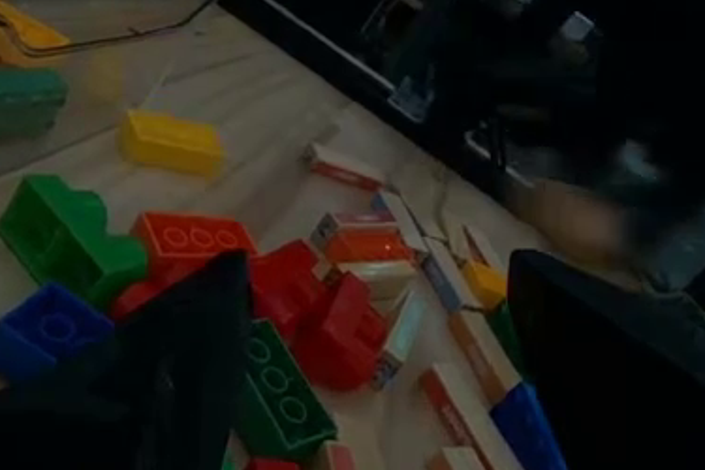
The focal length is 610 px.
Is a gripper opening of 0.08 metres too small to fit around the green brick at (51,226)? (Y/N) N
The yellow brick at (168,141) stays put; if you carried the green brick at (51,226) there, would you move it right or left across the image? right
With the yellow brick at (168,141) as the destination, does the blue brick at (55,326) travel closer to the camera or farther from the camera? farther
